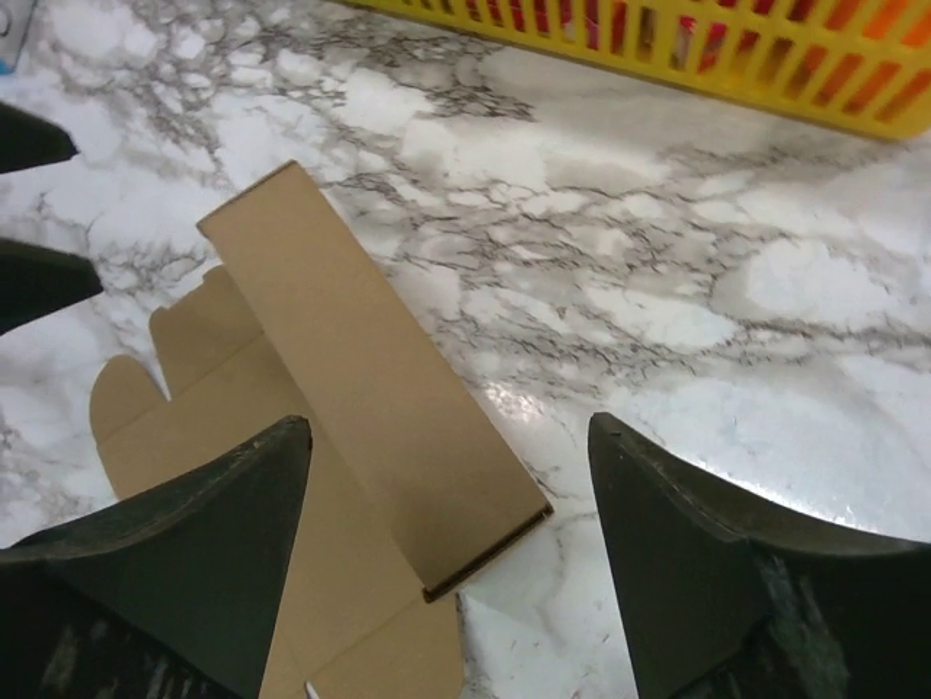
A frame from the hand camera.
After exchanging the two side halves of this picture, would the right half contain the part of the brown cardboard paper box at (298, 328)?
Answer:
yes
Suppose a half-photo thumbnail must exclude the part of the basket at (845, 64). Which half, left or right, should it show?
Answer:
left
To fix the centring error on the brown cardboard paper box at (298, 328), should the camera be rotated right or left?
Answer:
left
